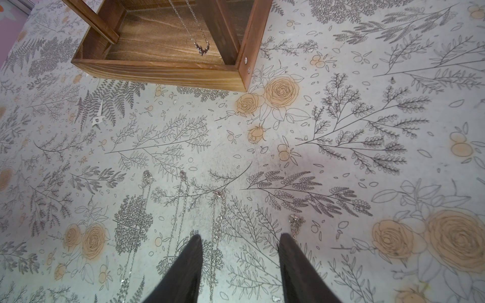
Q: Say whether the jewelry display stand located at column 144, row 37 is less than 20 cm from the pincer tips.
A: No
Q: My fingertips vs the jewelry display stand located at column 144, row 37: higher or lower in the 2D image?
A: Lower
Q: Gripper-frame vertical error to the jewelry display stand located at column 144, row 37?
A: 11.9 cm up
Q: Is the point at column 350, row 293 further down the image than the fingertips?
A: Yes
